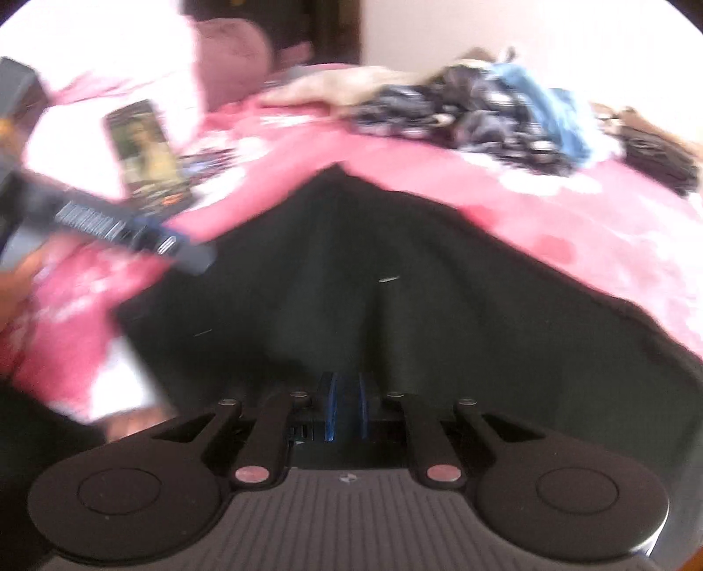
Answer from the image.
The surface at (x=534, y=292) closer than 30 cm to the lens? Return JSON.
Answer:
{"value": true}
Work out whether the surface at (x=191, y=254) or the surface at (x=452, y=186) is the more distant one. Return JSON.
Answer:
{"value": "surface at (x=452, y=186)"}
Camera-to-surface at (x=356, y=27) range? I need it in centimeters. Return JSON.
Answer:
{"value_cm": 150.1}
